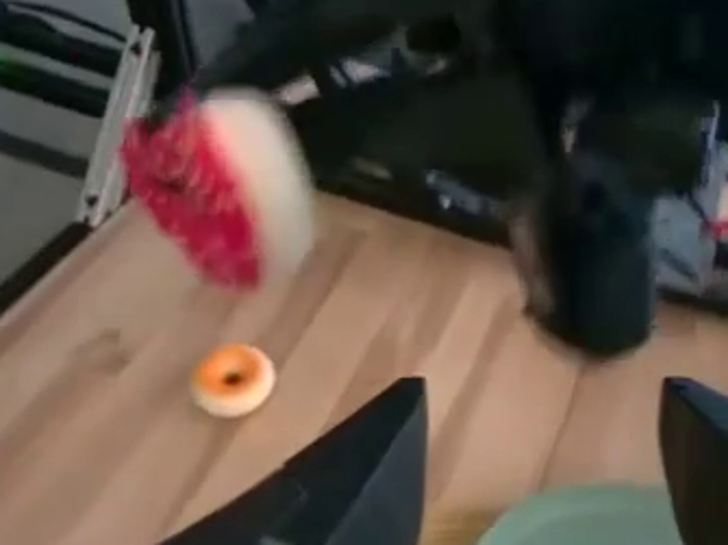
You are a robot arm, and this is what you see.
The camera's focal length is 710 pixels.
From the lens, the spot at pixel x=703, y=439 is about 3.3 in away.
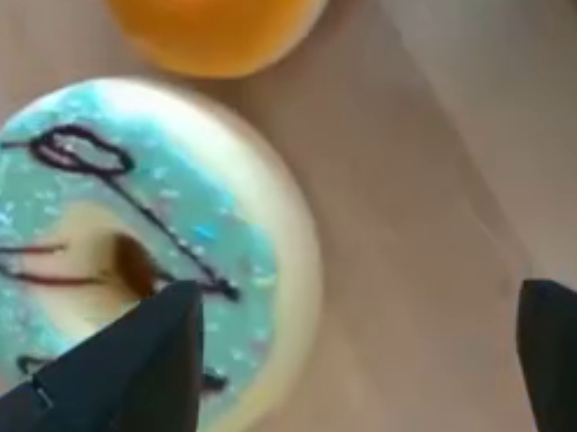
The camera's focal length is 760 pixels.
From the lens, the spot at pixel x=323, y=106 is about 6.2 in away.
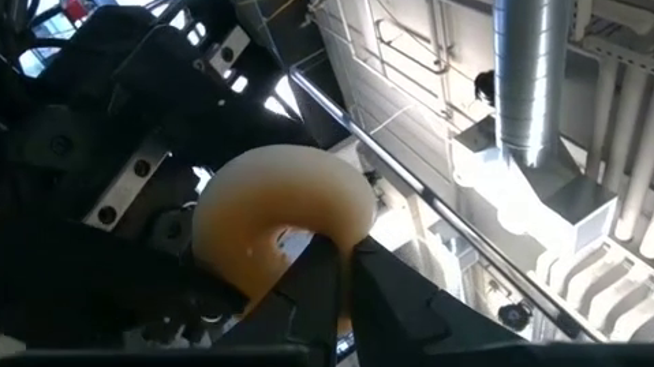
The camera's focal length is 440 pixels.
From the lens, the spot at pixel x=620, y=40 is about 86.1 in away.
